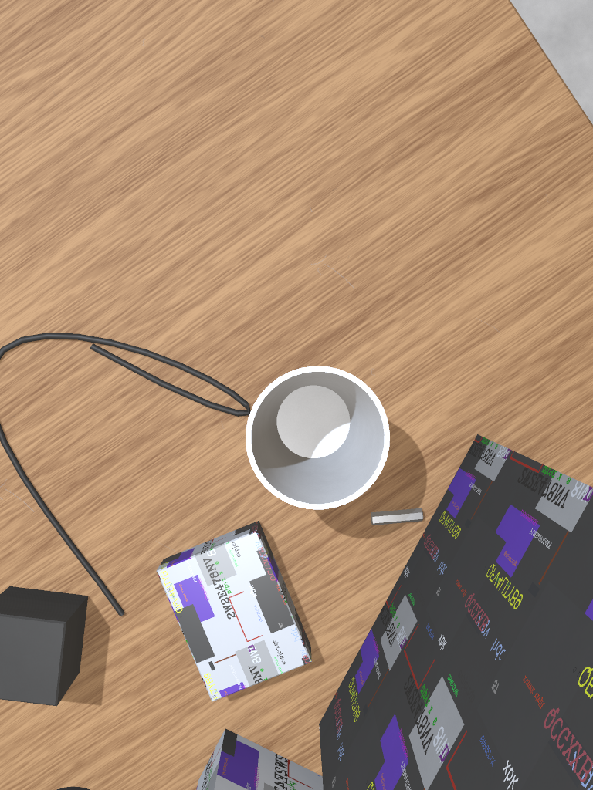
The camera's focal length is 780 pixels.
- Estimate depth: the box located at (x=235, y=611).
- 490mm.
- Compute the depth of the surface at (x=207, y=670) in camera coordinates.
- 492mm.
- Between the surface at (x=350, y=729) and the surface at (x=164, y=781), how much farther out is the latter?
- 74mm.
